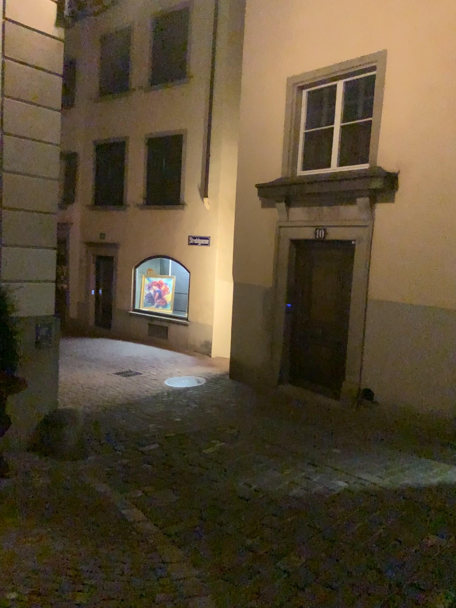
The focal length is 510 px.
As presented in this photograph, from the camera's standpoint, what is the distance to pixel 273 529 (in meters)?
3.45

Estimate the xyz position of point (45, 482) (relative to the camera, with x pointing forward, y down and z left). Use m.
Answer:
(3.96, 1.45, 1.43)

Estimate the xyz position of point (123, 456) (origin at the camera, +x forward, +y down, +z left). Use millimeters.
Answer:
(4746, 1489, 972)

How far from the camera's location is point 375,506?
3855 millimetres

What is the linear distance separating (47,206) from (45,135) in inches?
25.1

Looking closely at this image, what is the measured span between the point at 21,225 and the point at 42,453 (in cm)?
207

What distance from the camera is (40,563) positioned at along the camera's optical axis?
281 cm

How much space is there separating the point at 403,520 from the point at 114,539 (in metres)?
2.04

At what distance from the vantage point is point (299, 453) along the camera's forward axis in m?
4.99

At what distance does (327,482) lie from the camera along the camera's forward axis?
4.30 m

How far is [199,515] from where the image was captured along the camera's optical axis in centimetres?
363

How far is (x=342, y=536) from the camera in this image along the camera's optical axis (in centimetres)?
337

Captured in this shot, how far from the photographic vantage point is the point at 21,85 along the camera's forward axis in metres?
4.44

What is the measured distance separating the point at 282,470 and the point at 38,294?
2.74 metres

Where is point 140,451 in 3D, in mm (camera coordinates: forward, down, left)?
(4883, 1486, 840)

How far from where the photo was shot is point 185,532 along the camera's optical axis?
3.38 m
